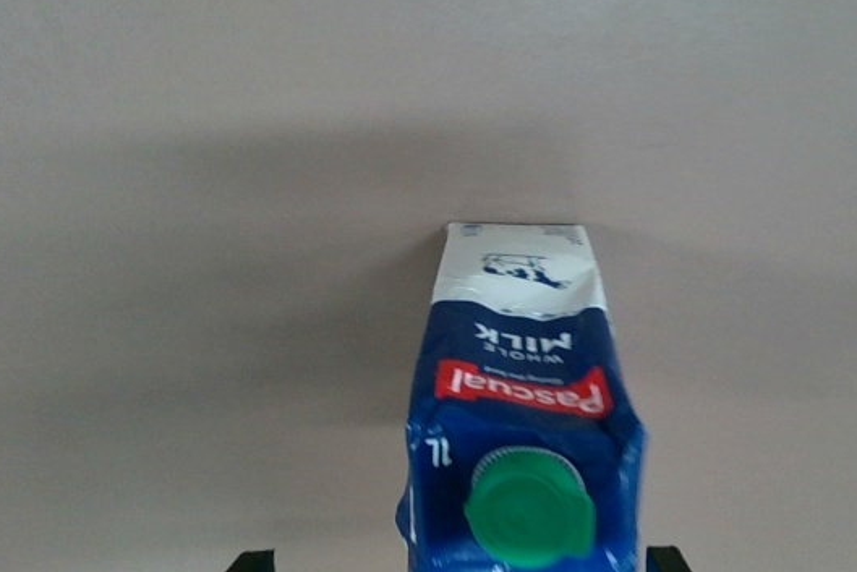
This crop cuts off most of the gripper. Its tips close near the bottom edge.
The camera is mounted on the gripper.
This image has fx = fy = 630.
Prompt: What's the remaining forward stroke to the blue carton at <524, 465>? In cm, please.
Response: about 1.2cm

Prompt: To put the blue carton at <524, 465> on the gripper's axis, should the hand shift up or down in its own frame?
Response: up

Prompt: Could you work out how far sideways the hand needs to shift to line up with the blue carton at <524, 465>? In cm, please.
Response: right: 1.7cm

